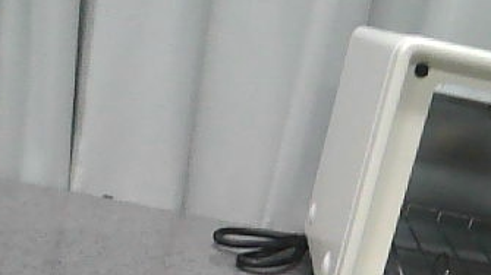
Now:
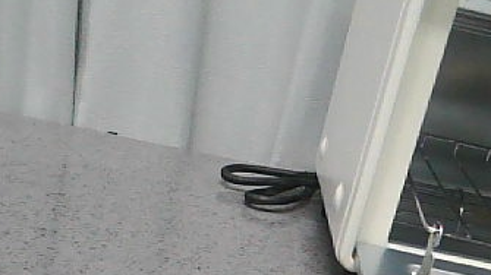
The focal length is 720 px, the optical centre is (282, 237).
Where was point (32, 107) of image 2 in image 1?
[31, 173]
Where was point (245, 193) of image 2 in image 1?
[237, 256]
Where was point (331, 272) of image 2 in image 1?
out of view
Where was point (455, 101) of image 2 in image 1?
[437, 170]
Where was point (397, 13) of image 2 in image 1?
[379, 95]
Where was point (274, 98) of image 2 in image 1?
[265, 164]
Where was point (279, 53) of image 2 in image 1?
[269, 121]
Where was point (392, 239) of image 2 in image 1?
out of view
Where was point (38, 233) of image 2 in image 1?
out of view
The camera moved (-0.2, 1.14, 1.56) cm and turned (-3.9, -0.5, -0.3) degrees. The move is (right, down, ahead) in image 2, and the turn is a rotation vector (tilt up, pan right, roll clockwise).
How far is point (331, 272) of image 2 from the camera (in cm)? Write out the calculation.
Same point in image 1: out of view, so can't triangulate
Depth by eye ≈ 47.2 cm
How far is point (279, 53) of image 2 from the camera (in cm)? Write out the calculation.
Same point in image 1: (269, 121)
Lens distortion: small
Corrected for the turn = (269, 121) rotated by (3.9, 0.5, 0.3) degrees = (276, 70)
Disparity in y = 70 − 53 = 17 px
Pixels from centre = 70 − 237 = -167 px
Depth = (focal length × move down − pixels from centre × move ahead) / disparity = (720 × 1.14 − (-167) × 1.56) / 17 = (820.8 − (-260.52)) / 17 = 1081.32 / 17 = 63.6 cm
